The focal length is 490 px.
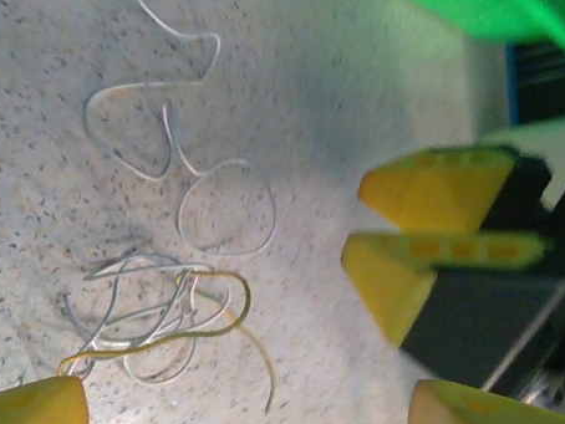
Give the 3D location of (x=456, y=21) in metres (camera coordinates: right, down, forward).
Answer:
(0.168, -0.185, 0.490)

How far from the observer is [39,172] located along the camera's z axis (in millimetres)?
193

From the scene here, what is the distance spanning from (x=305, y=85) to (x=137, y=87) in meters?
0.134

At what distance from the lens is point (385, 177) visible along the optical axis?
0.223 metres

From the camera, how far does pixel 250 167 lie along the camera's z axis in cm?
28.8

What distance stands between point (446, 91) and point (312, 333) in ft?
1.010

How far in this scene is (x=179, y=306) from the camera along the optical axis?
0.243 m

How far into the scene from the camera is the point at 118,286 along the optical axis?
0.217m

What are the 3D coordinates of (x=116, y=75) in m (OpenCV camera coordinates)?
(-0.078, -0.064, 0.222)

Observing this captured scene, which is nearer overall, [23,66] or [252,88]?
[23,66]

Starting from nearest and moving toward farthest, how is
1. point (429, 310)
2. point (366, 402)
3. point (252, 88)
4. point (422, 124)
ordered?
point (429, 310) < point (252, 88) < point (366, 402) < point (422, 124)

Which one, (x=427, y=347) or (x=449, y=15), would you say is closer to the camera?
(x=427, y=347)

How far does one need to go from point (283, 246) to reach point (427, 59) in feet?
0.902

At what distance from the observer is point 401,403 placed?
408 millimetres

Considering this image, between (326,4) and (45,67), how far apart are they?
0.223 m

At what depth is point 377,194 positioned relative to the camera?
227 mm

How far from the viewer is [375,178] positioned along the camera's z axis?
224 millimetres

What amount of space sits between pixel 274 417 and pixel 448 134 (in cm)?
34.0

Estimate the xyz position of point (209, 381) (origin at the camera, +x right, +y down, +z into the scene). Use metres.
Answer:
(-0.039, 0.091, 0.255)

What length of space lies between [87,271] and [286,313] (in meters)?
0.138

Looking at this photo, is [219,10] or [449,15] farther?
[449,15]

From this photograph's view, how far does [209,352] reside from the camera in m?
0.256

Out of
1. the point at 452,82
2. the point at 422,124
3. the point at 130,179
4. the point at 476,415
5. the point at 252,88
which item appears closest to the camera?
the point at 476,415
